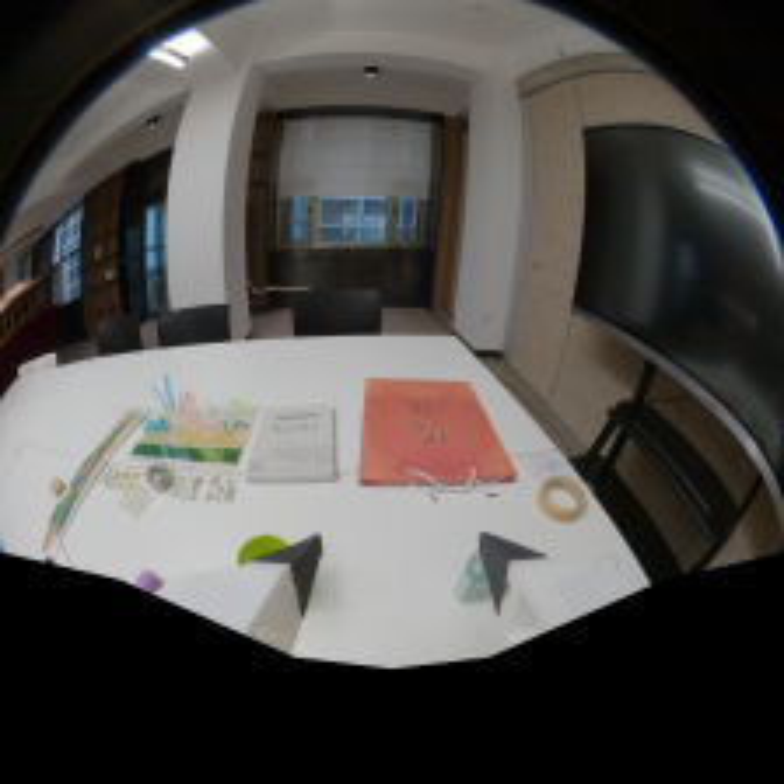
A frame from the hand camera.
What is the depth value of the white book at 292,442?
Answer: 58.7 centimeters
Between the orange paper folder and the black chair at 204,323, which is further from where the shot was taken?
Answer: the black chair
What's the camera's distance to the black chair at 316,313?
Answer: 158.1 centimeters
